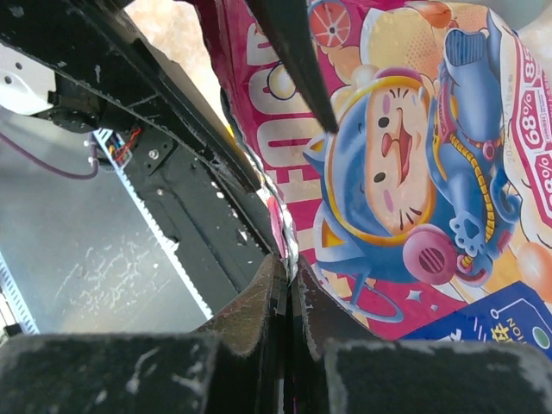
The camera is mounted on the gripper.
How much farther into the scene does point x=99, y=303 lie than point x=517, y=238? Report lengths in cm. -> 40.2 cm
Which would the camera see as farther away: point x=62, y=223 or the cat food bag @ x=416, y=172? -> point x=62, y=223
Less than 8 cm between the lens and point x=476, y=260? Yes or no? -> no
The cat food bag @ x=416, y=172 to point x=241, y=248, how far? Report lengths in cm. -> 32.7 cm
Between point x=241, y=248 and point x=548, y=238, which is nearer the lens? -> point x=548, y=238
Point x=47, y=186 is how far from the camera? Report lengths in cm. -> 66.8 cm
